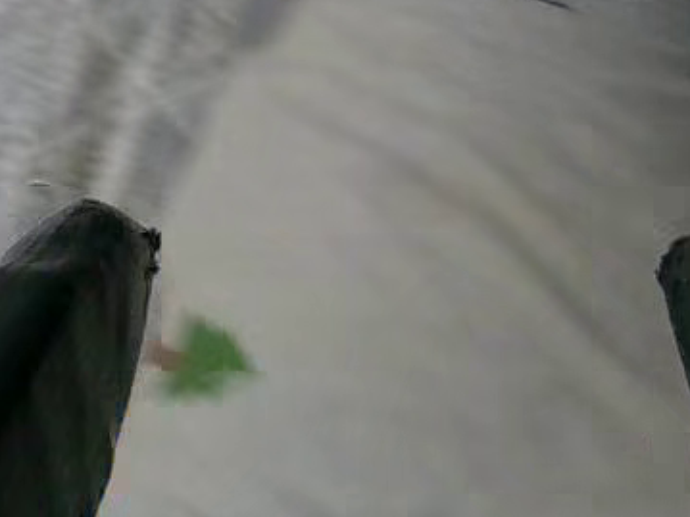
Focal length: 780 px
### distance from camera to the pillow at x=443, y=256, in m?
0.313 meters

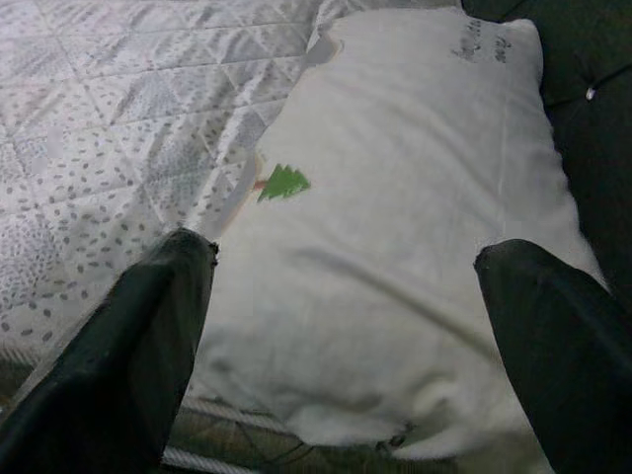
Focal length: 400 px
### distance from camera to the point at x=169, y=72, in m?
0.569 meters

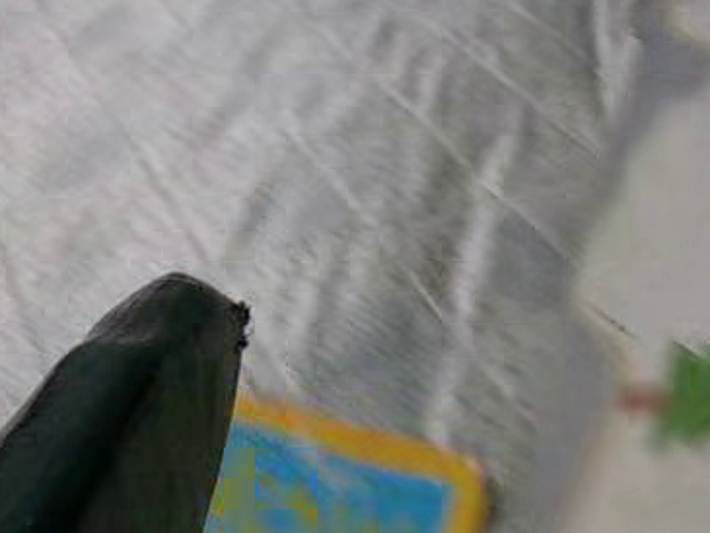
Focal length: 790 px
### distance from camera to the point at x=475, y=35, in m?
0.678 meters

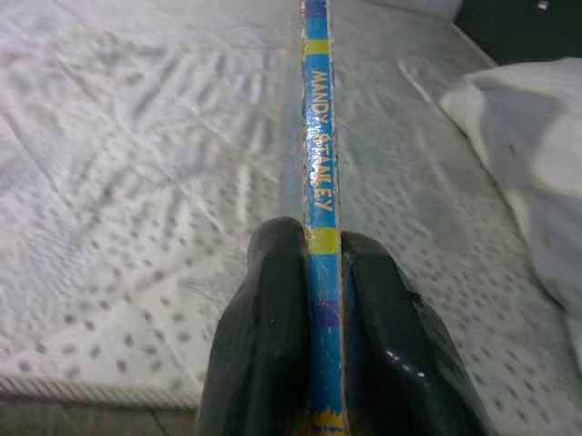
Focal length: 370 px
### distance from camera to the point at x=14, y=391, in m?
0.222 meters

